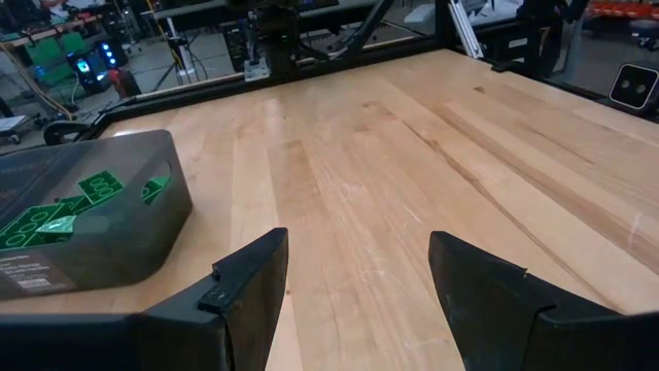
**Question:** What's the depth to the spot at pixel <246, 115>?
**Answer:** ~57.5 centimetres

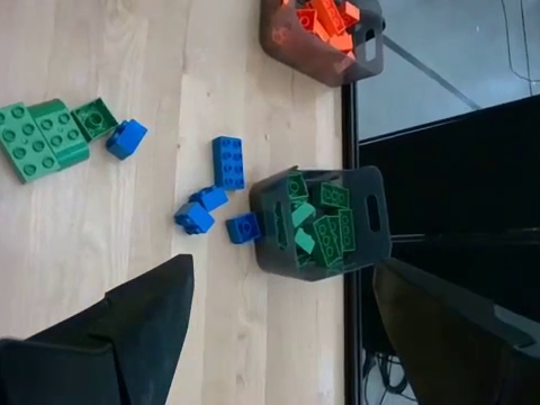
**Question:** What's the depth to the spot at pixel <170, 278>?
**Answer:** ~8.2 centimetres

